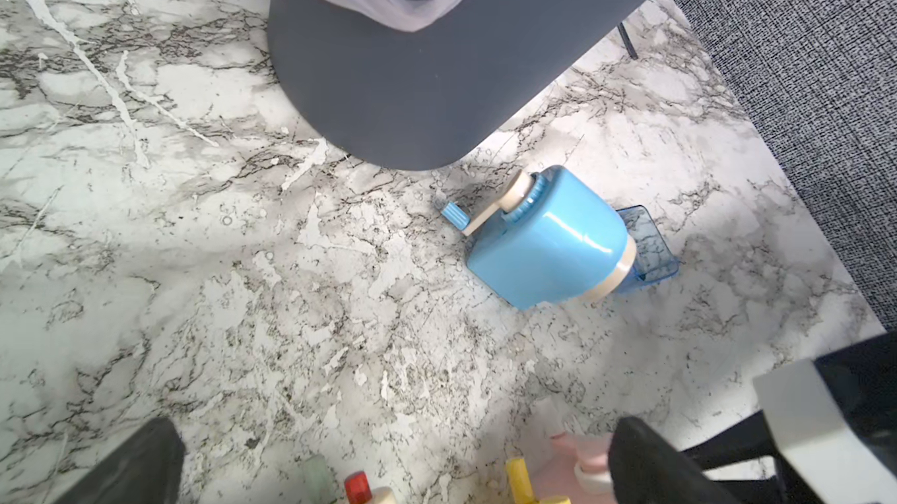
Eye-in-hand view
how far ahead along the gripper direction is the grey bin near <404, 98>
Report lengths in mm. Answer in JSON.
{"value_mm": 176}
Distance, please: fingertips to the bright blue sharpener near <554, 243>. Report lengths in mm. Answer in JSON.
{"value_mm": 178}
left/right + up/down from the gripper axis to the grey bin near <404, 98>
Report lengths in mm. Answer in JSON. Use signs: + is right and up.
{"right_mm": 10, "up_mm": 19}
